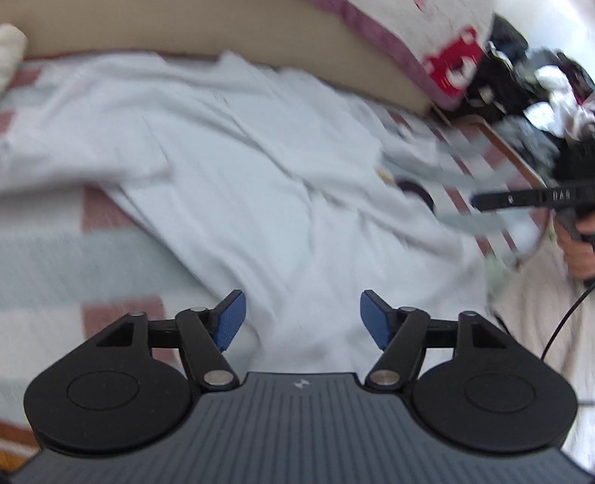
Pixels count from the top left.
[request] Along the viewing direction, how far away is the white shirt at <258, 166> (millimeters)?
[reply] 286 mm
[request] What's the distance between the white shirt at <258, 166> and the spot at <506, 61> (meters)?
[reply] 0.997 m
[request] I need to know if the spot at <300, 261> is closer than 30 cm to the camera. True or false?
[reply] true
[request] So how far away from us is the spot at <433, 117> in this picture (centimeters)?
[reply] 78.1 cm
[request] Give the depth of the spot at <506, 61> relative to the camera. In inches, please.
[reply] 24.5 in
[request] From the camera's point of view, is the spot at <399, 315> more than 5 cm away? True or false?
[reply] true
